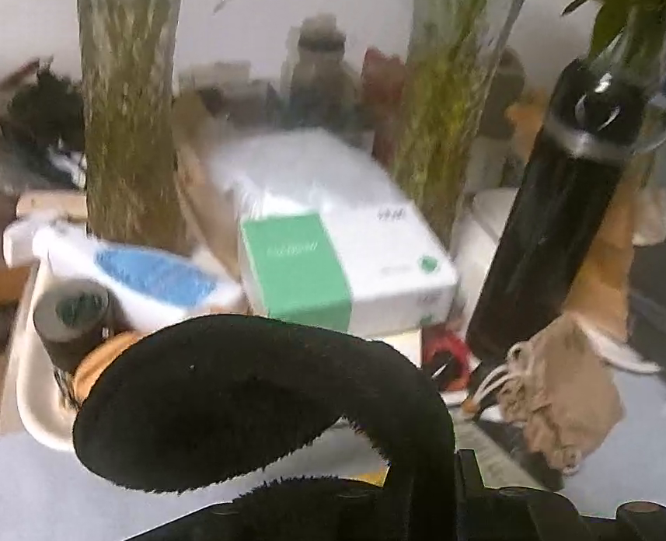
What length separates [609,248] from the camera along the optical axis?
43.5 cm

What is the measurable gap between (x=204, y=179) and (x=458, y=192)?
0.714ft

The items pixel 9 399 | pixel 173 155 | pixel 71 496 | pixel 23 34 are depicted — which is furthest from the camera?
pixel 23 34

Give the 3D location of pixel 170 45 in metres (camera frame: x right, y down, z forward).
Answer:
(-0.131, -0.175, 0.414)

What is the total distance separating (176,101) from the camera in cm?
48.8

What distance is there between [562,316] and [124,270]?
329mm

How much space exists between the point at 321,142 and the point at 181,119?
0.426 feet

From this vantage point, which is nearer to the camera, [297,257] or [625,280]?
[297,257]

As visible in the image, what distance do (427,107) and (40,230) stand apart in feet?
1.119

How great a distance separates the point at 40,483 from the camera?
30.7cm

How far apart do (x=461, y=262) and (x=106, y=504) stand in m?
0.390

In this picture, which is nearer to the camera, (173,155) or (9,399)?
(9,399)

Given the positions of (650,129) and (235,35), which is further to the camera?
(235,35)

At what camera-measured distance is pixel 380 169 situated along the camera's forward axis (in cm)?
50.0

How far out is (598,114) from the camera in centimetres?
31.7

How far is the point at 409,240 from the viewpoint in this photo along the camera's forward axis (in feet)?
1.304

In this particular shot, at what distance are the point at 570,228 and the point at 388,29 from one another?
69.9 cm

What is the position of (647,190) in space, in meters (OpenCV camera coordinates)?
(0.390, -0.111, 0.645)

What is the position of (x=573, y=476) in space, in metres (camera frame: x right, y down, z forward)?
(0.164, 0.142, 0.355)

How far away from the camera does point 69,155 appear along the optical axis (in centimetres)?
63.0

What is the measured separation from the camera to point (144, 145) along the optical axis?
430mm

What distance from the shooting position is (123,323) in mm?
395

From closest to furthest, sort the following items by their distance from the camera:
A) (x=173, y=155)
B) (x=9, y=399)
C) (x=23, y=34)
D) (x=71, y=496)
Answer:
(x=71, y=496) < (x=9, y=399) < (x=173, y=155) < (x=23, y=34)
